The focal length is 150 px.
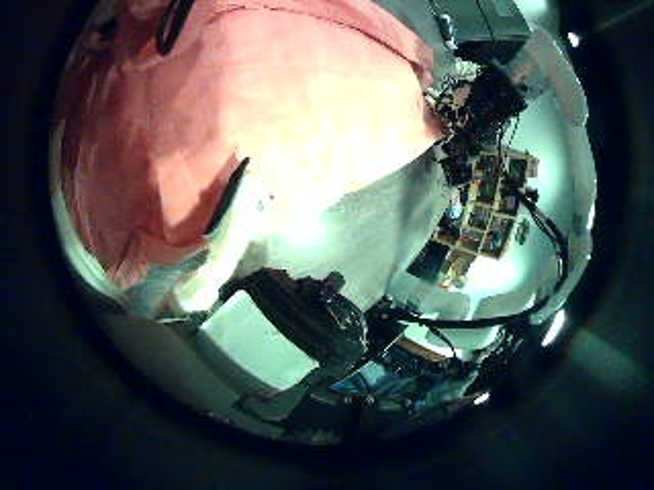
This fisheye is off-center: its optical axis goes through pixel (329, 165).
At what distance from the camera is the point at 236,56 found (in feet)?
0.220

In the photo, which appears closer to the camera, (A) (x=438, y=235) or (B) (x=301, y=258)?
(B) (x=301, y=258)

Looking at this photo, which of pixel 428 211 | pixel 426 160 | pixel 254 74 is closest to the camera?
pixel 254 74

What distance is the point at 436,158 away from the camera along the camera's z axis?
13.33 inches

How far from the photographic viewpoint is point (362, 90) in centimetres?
13.9

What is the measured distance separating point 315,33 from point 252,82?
70 millimetres

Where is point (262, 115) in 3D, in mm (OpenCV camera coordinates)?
(-40, -30, 85)

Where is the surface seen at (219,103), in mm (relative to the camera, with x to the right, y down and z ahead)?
(-58, -33, 67)

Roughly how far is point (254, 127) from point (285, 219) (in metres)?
0.065

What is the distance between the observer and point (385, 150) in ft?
0.563

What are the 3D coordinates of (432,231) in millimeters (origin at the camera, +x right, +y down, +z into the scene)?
(343, 223, 431)

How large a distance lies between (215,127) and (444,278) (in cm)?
309.5

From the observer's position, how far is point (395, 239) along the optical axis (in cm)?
25.0

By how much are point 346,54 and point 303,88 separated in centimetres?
6.2

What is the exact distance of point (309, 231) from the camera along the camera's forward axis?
13.6 centimetres

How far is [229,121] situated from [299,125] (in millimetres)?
44

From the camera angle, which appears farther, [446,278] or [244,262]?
[446,278]

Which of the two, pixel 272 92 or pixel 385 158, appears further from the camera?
pixel 385 158

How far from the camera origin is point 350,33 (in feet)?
0.400

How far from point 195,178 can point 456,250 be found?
293.4 centimetres

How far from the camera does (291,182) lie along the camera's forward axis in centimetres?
10.3

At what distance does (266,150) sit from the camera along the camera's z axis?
0.089 meters

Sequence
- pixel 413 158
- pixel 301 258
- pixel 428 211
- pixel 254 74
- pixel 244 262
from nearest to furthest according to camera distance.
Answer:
1. pixel 254 74
2. pixel 244 262
3. pixel 301 258
4. pixel 413 158
5. pixel 428 211
